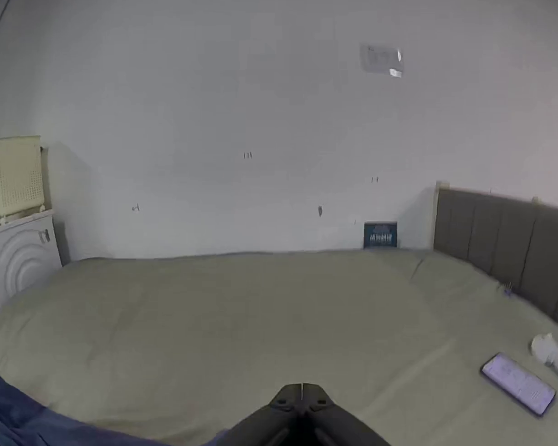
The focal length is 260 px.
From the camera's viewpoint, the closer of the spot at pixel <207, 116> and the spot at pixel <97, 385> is the spot at pixel <97, 385>.
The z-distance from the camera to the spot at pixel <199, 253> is 1.3 m.
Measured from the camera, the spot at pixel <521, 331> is 0.4 m away.
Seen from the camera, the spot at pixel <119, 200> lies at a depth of 1.3 m.
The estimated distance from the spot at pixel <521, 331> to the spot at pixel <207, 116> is 1.4 m.
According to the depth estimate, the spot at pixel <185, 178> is 1.3 m from the camera.
